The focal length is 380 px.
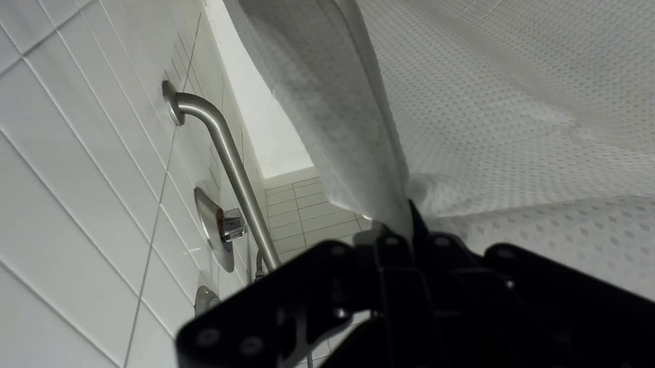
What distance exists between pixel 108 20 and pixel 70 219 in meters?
0.306

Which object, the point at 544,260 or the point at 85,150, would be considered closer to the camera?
the point at 544,260

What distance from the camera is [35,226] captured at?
0.271 meters

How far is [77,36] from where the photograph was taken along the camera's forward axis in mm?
398

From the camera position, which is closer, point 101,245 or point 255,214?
point 101,245

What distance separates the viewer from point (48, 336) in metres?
0.259

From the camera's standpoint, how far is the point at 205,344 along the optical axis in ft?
0.264

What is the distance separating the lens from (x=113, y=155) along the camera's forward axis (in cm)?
41.2

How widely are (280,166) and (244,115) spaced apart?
32.0 centimetres

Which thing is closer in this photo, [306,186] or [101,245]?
[101,245]

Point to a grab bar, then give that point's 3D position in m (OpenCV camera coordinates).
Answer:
(230, 158), at (-0.196, -0.051, 0.752)

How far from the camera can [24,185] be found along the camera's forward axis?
0.272 meters

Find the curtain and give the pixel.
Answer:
(512, 102)

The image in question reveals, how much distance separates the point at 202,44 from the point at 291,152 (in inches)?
29.40

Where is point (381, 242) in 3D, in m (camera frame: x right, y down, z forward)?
(0.018, 0.020, 0.127)

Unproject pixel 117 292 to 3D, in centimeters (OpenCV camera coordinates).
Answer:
(-19.8, 10.2, 35.4)

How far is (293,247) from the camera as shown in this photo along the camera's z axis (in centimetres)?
150.4

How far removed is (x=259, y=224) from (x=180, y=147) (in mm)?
288

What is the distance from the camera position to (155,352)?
0.395m
